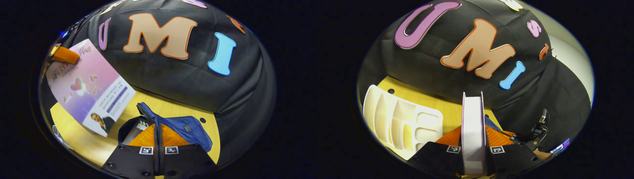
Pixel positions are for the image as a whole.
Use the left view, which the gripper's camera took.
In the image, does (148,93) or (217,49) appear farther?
(148,93)

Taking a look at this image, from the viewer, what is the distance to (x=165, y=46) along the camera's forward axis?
1.099 ft

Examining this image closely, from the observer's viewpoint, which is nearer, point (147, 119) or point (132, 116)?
point (147, 119)

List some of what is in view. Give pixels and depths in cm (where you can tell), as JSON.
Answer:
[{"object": "yellow table", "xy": [173, 109], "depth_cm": 52.6}, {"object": "blue schoolbag", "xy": [188, 129], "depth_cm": 32.4}, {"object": "dark book", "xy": [138, 127]}]

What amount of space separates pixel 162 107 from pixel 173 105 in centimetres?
9.0

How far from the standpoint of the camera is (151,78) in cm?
49.5

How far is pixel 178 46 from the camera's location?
321 millimetres

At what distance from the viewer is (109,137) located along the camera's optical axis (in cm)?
25.9

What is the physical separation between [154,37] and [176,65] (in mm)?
203

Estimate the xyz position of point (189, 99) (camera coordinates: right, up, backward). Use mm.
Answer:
(215, -57, -522)

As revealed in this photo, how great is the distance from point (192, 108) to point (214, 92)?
0.729ft

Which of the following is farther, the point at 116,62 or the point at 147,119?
the point at 116,62

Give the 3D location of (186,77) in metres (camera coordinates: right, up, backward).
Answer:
(0.157, 0.092, -0.424)

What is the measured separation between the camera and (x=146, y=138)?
0.09 m

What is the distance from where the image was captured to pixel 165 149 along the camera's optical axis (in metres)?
0.06

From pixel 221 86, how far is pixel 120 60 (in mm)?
681

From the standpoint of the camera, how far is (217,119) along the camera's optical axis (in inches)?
20.14

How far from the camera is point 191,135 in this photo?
11.55 inches
